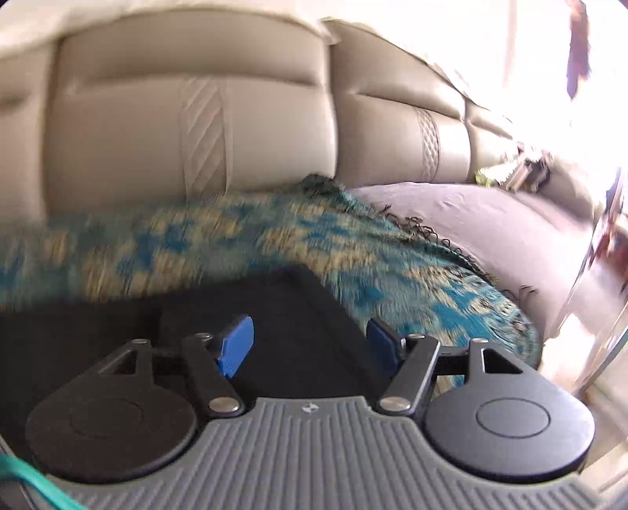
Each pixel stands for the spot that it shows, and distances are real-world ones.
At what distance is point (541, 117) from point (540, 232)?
1.578 m

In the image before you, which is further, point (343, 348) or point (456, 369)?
point (343, 348)

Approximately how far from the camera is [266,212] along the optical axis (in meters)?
0.445

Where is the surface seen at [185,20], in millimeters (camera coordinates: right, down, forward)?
(-256, -466, 423)

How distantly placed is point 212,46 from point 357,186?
48.9 centimetres

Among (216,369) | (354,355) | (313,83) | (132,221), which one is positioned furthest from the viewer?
(313,83)

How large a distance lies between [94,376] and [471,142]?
4.078 ft

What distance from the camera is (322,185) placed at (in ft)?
1.915

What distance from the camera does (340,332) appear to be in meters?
0.241

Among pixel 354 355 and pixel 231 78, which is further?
pixel 231 78

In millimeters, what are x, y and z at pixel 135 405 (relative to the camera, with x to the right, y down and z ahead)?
(-39, 35, 50)

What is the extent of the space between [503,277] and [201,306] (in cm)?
45.1

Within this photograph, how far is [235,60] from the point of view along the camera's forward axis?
508 millimetres

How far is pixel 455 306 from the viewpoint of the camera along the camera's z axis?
308mm

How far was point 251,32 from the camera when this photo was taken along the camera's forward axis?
0.503 m

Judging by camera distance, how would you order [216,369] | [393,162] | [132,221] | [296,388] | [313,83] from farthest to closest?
[393,162] > [313,83] > [132,221] > [296,388] > [216,369]

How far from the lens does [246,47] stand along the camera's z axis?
20.09 inches

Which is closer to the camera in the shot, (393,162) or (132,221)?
(132,221)

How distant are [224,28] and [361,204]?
0.487m

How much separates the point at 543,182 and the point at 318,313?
4.414ft

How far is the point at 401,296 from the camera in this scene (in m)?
0.305

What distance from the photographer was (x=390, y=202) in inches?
25.53

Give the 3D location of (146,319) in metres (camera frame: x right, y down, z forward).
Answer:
(-0.127, 0.055, 0.199)
